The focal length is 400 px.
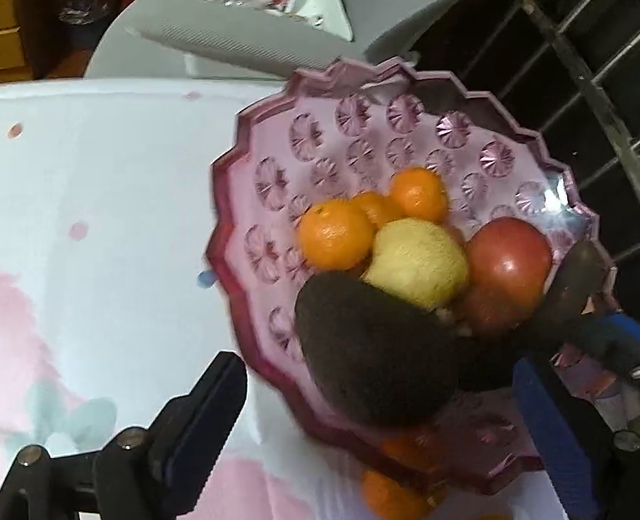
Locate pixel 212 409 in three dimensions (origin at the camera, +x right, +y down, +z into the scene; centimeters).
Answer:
(-2.8, 3.7, 9.3)

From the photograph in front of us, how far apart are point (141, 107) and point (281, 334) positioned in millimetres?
209

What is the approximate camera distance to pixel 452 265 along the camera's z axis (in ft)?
0.623

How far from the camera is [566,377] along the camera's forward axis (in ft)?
0.684

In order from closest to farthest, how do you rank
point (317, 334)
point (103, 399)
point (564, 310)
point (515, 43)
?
point (317, 334) < point (103, 399) < point (564, 310) < point (515, 43)

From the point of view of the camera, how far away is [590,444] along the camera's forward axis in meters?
0.063

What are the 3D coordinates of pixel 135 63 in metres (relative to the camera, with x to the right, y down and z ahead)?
(-0.304, -0.305, 0.526)

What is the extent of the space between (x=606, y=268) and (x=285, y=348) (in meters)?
0.237

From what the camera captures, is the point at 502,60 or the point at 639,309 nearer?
the point at 639,309

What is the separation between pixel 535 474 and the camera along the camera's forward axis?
0.229 metres

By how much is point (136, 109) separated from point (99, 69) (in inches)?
14.75

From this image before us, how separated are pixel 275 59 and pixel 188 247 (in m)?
0.184

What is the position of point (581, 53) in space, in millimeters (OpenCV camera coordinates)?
(372, -309, 431)

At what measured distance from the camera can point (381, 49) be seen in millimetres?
420

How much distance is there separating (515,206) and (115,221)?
0.291 m

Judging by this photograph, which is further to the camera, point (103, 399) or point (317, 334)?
point (103, 399)

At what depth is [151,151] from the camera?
0.252 m

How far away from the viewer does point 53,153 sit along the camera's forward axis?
22.9cm

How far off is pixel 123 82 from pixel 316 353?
266mm

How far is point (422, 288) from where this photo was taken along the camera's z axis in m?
0.181

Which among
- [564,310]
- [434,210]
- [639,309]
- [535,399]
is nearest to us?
[535,399]

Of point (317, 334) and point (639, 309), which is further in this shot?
point (639, 309)

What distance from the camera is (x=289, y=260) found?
0.708 ft
